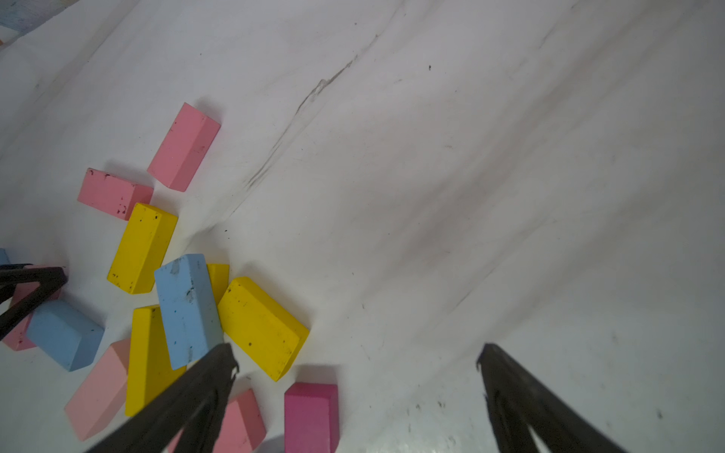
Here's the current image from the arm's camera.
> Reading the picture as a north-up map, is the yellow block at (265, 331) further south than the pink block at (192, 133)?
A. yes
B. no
A. yes
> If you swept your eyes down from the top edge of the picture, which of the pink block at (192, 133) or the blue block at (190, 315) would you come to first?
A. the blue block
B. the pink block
B. the pink block
